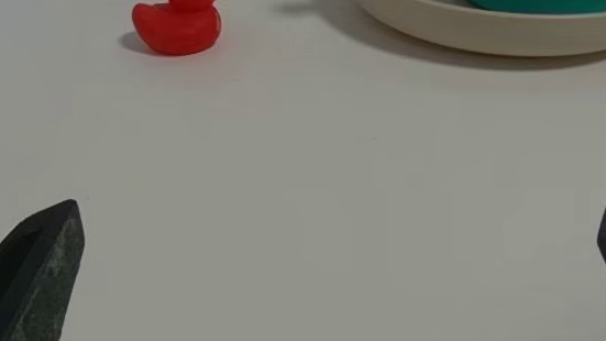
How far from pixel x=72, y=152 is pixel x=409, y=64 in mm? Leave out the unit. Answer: 189
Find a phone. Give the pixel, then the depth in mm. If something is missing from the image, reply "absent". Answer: absent
